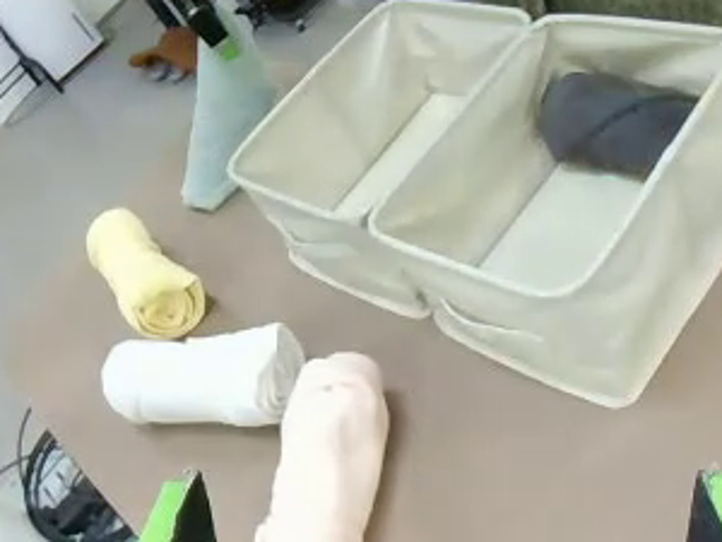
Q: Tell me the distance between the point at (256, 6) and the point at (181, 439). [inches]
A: roughly 112.2 in
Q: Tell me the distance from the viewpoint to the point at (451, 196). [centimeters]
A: The point at (451, 196) sits about 75.7 cm away.
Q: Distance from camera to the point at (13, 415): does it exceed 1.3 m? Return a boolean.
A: true
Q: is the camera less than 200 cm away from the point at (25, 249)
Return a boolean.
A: false
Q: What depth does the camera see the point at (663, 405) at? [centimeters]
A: Estimated at 62.9 cm.
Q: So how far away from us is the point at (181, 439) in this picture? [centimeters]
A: Looks like 86.3 cm.
